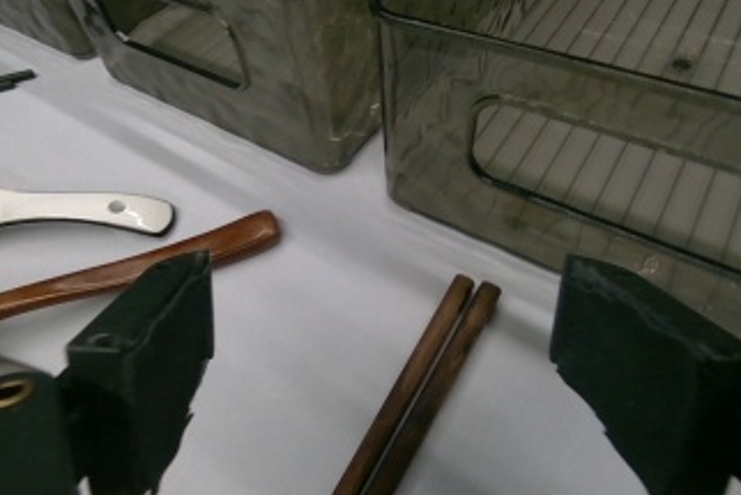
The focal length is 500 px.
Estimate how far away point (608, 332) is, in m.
0.079
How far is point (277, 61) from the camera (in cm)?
16.5
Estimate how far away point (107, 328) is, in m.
0.068
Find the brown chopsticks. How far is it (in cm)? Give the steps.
Pixel: (415, 392)
Edge pixels: (391, 393), (433, 417)
Apparent size = sqrt((433 - 391)^2 + (417 - 393)^2) = 48 px
Real size ≈ 1.3 cm
Distance from the camera = focal length * real size / apparent size = 500 * 1.3 / 48 = 13.5 cm
